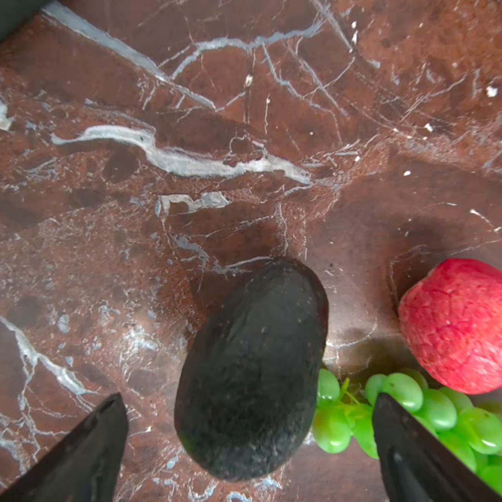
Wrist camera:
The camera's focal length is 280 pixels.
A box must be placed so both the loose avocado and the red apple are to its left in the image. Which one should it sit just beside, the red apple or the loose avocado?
The red apple
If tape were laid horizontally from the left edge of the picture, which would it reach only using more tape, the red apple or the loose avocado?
The red apple
